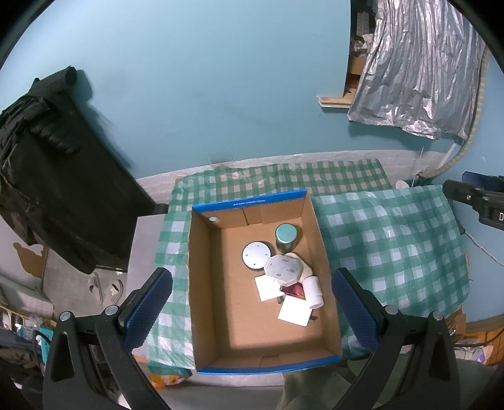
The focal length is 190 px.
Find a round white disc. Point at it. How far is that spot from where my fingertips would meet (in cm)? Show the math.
Where the fingertips would meet: pixel (250, 262), depth ≈ 13.1 cm
Round white disc: pixel (256, 254), depth ≈ 39.1 cm
Ahead = object depth - fingertip depth = 39.1 - 13.1 = 26.0 cm
Right of the fingertips ≈ 1.2 cm
Down from the fingertips ≈ 5.1 cm
Total distance = √(ahead² + right² + down²) = √(26.0² + 1.2² + 5.1²) = 26.5 cm
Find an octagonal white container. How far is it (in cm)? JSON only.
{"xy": [283, 268], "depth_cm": 34.5}
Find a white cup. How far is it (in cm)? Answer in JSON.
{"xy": [312, 291], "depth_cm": 32.0}
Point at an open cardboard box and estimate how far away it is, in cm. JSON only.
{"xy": [208, 284], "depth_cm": 38.1}
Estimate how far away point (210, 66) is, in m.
0.517
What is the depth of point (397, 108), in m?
0.579
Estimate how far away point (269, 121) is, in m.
0.754
